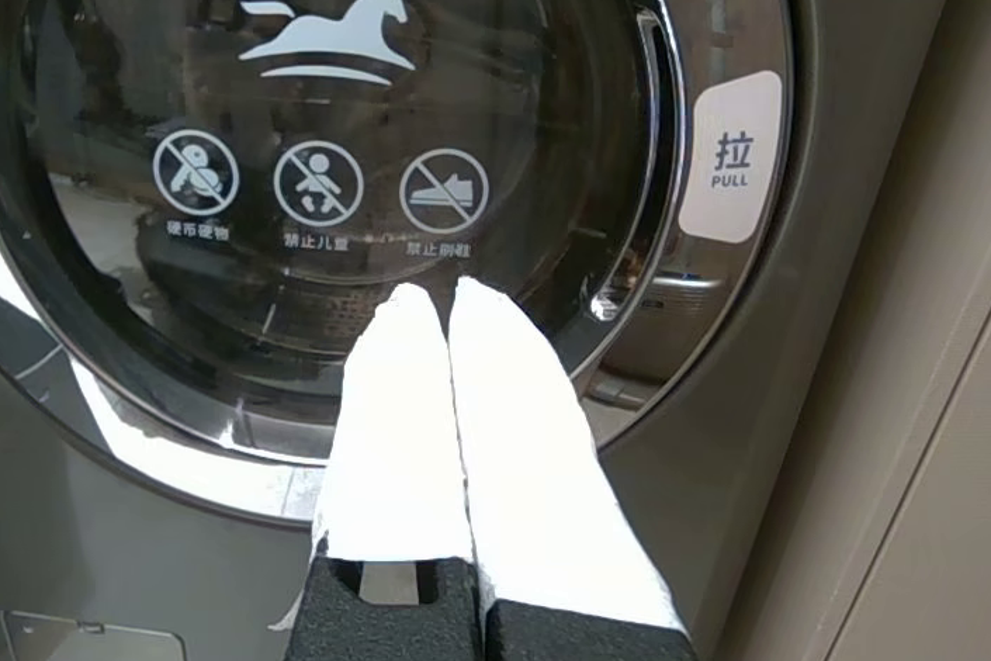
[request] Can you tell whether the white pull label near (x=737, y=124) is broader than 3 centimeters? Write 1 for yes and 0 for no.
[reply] 1
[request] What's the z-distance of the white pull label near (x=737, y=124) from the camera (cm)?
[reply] Looks like 50.5 centimeters.
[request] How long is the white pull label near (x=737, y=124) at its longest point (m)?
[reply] Roughly 0.094 meters.
